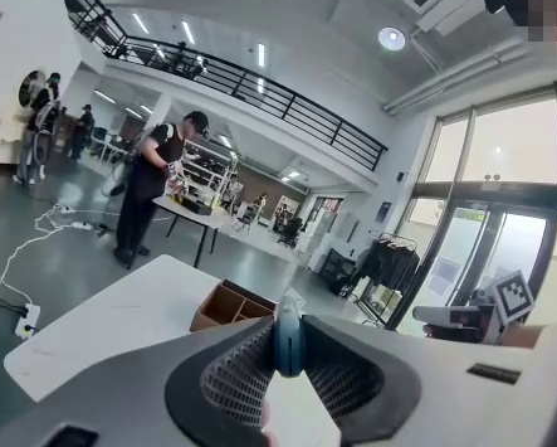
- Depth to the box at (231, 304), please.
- The estimated depth of the box at (231, 304) from the camera is 545 mm.
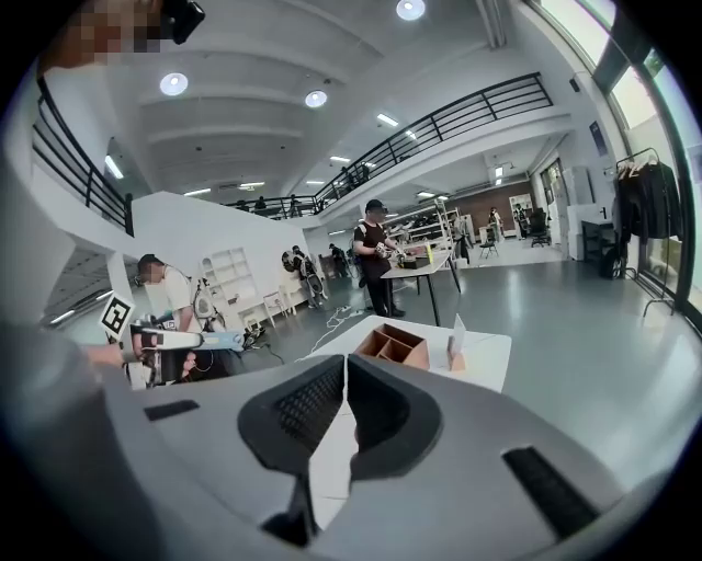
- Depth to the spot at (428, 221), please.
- The estimated depth of the spot at (428, 221) from the camera is 3776 mm.
